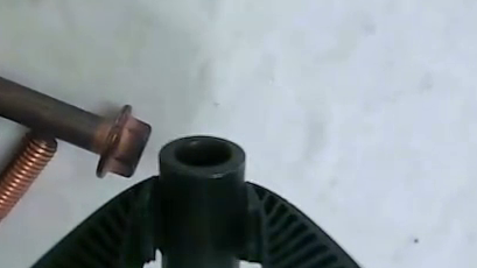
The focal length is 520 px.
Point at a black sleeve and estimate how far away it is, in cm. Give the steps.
Position in the image: (202, 221)
Edge pixels: (156, 220), (248, 224)
Span in pixels = sqrt((248 - 156)^2 + (224 - 220)^2) = 92 px
True span ≈ 2.1 cm
Distance = focal length * true span / span in pixels = 520 * 2.1 / 92 = 11.9 cm
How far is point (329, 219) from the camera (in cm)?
15.8
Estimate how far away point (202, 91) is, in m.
0.14
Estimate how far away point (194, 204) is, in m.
0.11
